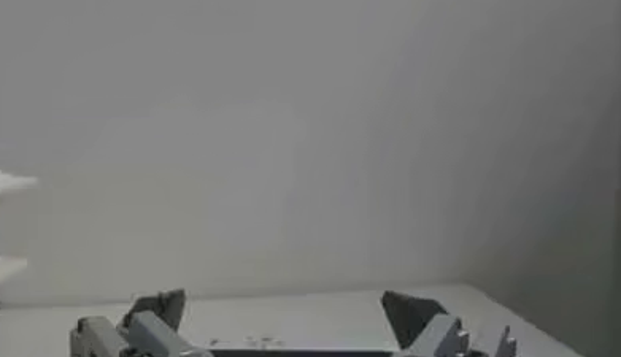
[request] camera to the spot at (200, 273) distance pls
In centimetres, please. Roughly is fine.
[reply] 66
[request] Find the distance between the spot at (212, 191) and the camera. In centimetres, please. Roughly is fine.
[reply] 66
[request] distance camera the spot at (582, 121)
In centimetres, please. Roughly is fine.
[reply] 73
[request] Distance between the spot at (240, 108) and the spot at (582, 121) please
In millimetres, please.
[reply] 454
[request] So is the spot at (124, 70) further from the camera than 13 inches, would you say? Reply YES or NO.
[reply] YES.
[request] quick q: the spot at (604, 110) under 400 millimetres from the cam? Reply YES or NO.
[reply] NO.
